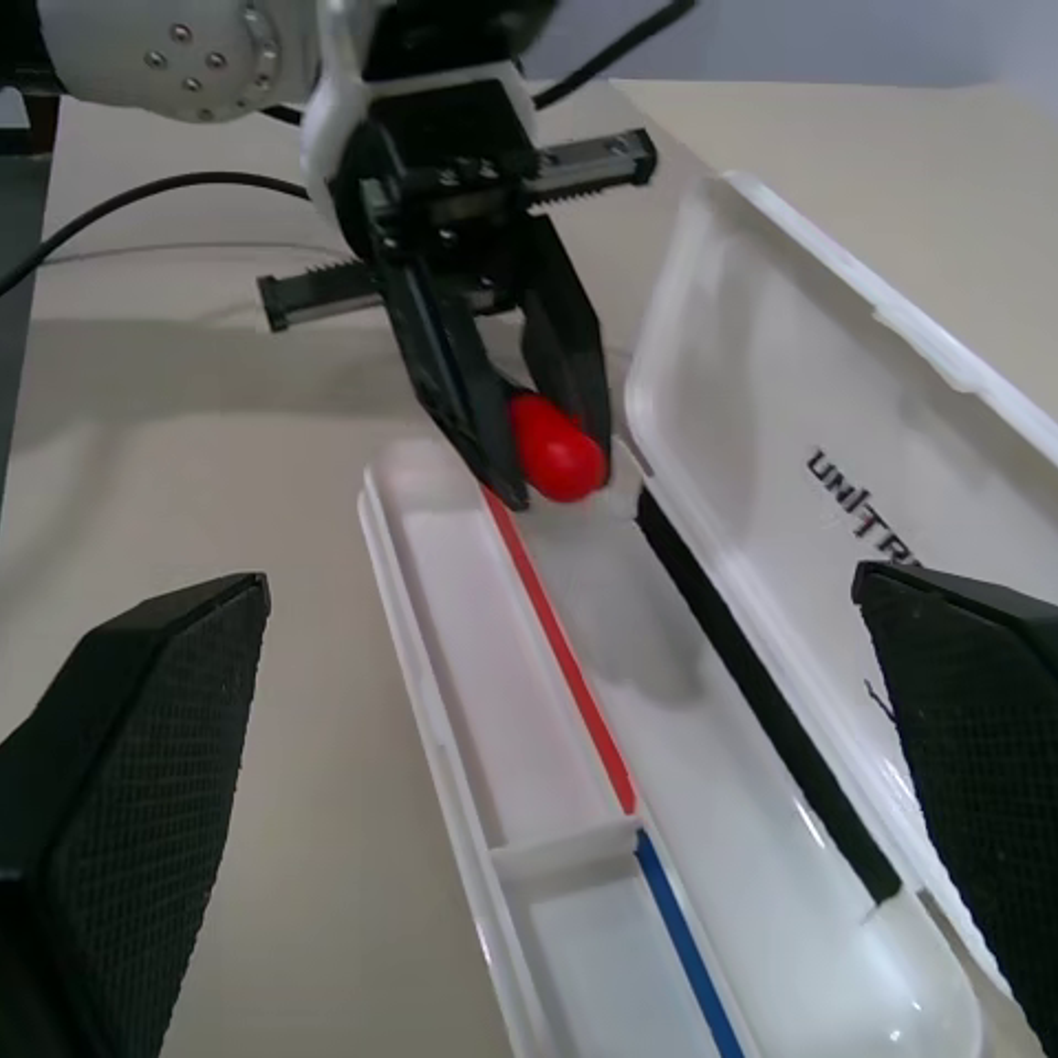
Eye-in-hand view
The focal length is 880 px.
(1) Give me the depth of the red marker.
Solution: 20.2 centimetres.
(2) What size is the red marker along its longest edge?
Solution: 2.6 centimetres.
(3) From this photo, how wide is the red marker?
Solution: 1.7 centimetres.
